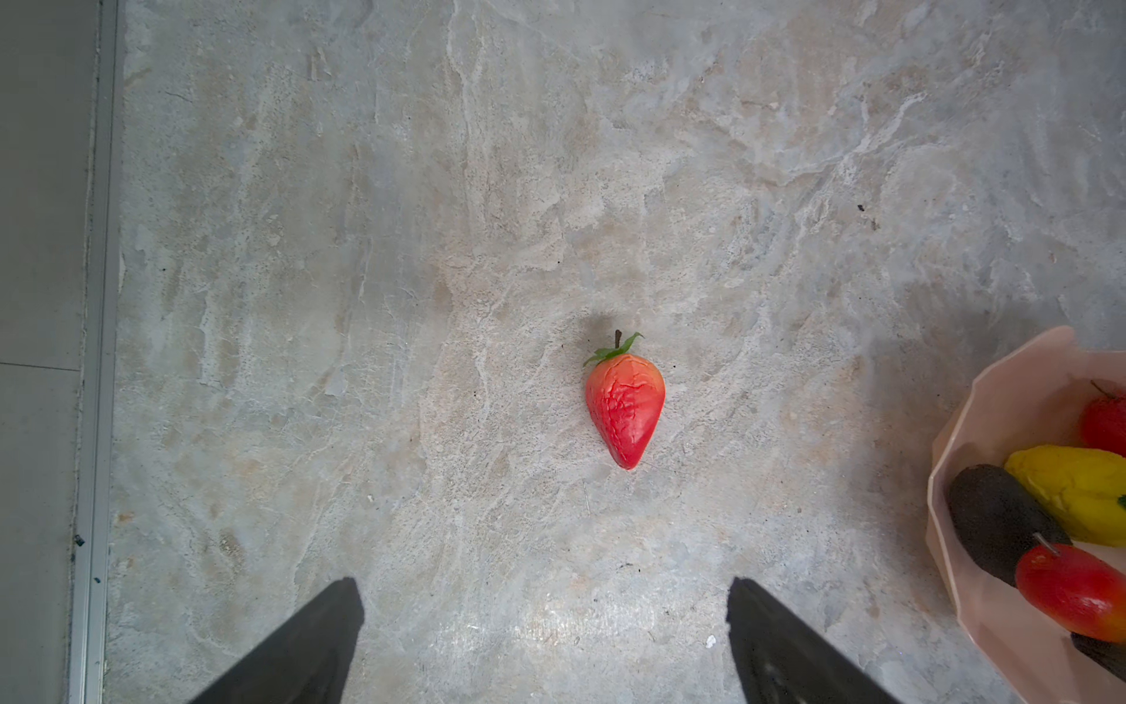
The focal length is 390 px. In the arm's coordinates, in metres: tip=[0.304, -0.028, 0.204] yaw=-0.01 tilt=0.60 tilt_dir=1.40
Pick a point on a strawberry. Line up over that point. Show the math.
Strawberry: at (623, 382)
Spot straight below the gripper: (517, 473)
Offset right in the image ≈ 0.069 m
Offset up in the image ≈ 0.059 m
Image right, in the arm's axes = (cos(yaw), sin(yaw)) = (cos(-0.01), sin(-0.01)) = (1.000, -0.010)
Image up, in the arm's axes = (-sin(yaw), cos(yaw)) = (0.010, 1.000)
Move = offset right × image right + offset up × image up = 0.069 × (1.000, -0.010) + 0.059 × (0.010, 1.000) = (0.070, 0.058) m
Goal = tip + move = (0.304, -0.028) + (0.070, 0.058) = (0.374, 0.030) m
Length of the move = √(0.070² + 0.058²) = 0.091 m
Lined up to begin with (within 0.02 m)? 0.091 ≥ 0.02, so no
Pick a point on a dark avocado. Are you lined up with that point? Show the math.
Dark avocado: at (999, 514)
Spot straight below the gripper: (517, 473)
Offset right in the image ≈ 0.328 m
Offset up in the image ≈ -0.026 m
Image right, in the arm's axes = (cos(yaw), sin(yaw)) = (cos(-0.01), sin(-0.01)) = (1.000, -0.010)
Image up, in the arm's axes = (-sin(yaw), cos(yaw)) = (0.010, 1.000)
Move = offset right × image right + offset up × image up = 0.328 × (1.000, -0.010) + (-0.026) × (0.010, 1.000) = (0.328, -0.029) m
Goal = tip + move = (0.304, -0.028) + (0.328, -0.029) = (0.632, -0.057) m
Length of the move = √(0.328² + (-0.029)²) = 0.329 m
Lined up (within 0.02 m)? 0.329 ≥ 0.02, so no
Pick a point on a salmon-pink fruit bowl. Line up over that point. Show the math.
Salmon-pink fruit bowl: at (1003, 423)
Spot straight below the gripper: (517, 473)
Offset right in the image ≈ 0.397 m
Offset up in the image ≈ 0.031 m
Image right, in the arm's axes = (cos(yaw), sin(yaw)) = (cos(-0.01), sin(-0.01)) = (1.000, -0.010)
Image up, in the arm's axes = (-sin(yaw), cos(yaw)) = (0.010, 1.000)
Move = offset right × image right + offset up × image up = 0.397 × (1.000, -0.010) + 0.031 × (0.010, 1.000) = (0.397, 0.027) m
Goal = tip + move = (0.304, -0.028) + (0.397, 0.027) = (0.701, -0.001) m
Length of the move = √(0.397² + 0.027²) = 0.398 m
Lined up to begin with (within 0.02 m)? 0.398 ≥ 0.02, so no
